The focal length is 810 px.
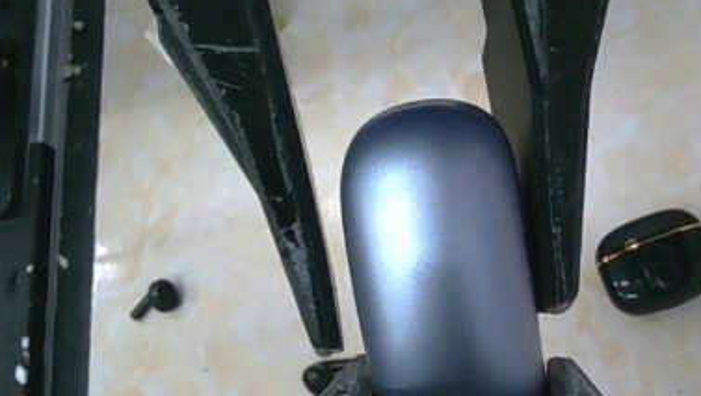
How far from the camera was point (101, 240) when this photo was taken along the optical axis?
49.9cm

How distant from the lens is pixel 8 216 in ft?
1.715

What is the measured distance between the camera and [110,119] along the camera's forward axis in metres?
0.529

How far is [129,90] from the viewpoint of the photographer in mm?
532

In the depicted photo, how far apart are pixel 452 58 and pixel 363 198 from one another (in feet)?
1.140

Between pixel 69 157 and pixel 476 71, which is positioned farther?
pixel 69 157

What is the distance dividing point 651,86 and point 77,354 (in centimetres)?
35.0

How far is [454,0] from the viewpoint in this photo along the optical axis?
0.467m

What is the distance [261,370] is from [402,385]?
32.7 centimetres

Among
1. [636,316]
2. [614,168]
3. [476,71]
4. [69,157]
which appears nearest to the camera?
[636,316]

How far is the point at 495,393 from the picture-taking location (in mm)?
113

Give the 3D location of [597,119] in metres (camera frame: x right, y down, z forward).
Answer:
(0.129, -0.041, 0.409)

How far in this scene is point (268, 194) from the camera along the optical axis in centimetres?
12.7

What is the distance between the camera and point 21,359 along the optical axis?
487 mm

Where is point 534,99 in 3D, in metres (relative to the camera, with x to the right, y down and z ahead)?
(0.029, -0.015, 0.124)

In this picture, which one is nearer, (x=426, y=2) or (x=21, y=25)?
(x=426, y=2)

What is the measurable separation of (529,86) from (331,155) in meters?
0.341

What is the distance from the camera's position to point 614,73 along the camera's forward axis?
414 millimetres

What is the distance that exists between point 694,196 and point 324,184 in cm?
19.9

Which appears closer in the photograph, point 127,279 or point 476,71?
point 476,71

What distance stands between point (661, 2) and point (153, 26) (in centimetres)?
28.2

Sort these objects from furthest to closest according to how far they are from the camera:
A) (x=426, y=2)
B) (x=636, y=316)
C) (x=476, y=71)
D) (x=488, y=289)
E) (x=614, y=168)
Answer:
(x=426, y=2)
(x=476, y=71)
(x=614, y=168)
(x=636, y=316)
(x=488, y=289)

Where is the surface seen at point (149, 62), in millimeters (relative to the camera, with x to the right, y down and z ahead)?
(-120, -82, 534)
